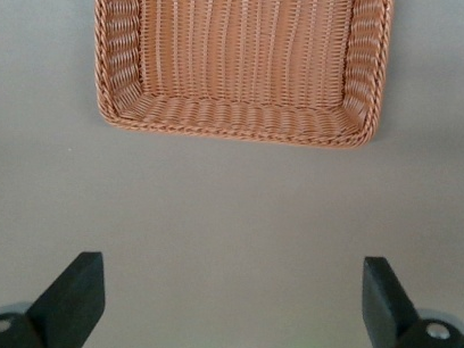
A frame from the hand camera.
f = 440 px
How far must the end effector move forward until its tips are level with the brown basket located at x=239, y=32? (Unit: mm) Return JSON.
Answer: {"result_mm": 423}
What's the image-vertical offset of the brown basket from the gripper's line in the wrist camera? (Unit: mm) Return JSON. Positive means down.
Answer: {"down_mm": -132}
